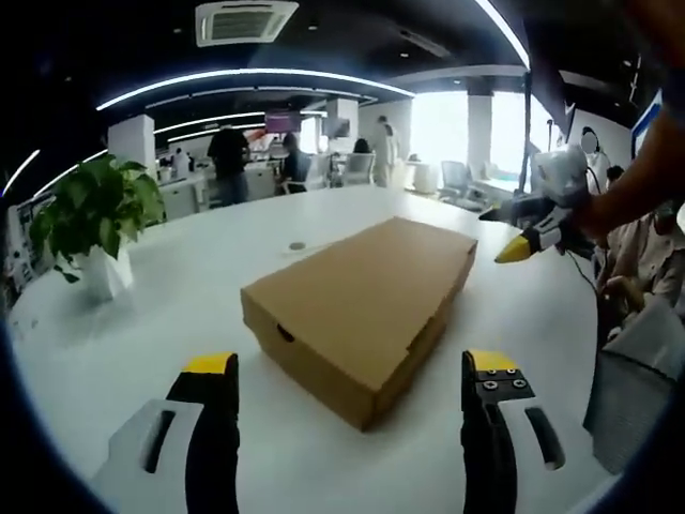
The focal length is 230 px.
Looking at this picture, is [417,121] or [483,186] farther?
[417,121]

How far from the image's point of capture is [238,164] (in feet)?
7.54

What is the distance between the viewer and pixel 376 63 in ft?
11.22

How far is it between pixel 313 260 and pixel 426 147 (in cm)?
556.5

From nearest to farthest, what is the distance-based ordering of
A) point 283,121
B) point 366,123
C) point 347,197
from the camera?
point 347,197
point 283,121
point 366,123

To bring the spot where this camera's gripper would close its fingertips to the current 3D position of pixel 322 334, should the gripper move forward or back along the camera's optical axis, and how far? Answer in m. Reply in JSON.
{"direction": "forward", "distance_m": 0.027}

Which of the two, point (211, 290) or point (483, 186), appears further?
point (483, 186)

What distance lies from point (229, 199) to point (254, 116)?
4.45 metres

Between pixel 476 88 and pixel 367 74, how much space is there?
2.45 metres

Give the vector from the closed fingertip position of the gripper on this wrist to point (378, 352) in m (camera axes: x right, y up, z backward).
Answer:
(0.020, -0.013, -0.013)

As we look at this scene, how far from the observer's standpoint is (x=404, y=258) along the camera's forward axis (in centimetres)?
25.3

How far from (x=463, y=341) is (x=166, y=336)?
41.0 centimetres

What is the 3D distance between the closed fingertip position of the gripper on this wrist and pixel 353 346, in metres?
0.02

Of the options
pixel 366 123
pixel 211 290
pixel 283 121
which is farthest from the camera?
pixel 366 123

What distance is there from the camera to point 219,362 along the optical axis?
83mm

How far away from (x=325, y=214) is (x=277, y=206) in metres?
0.25

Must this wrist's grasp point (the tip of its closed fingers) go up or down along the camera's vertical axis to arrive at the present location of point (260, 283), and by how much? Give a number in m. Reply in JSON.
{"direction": "up", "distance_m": 0.023}

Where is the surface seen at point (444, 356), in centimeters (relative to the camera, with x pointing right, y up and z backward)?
(10.9, -11.8, -23.0)

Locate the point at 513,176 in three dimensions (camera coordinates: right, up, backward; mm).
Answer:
(3066, 1495, -3283)

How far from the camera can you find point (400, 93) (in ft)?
15.49

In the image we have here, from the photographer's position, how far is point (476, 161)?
4.00m

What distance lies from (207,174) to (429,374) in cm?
311.3

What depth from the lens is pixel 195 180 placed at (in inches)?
93.17

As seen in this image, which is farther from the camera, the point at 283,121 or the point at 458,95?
the point at 458,95

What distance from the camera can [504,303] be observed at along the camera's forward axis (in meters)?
0.30

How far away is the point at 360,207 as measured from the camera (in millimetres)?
807

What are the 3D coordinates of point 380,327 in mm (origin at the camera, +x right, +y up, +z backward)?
(21, -53, -159)
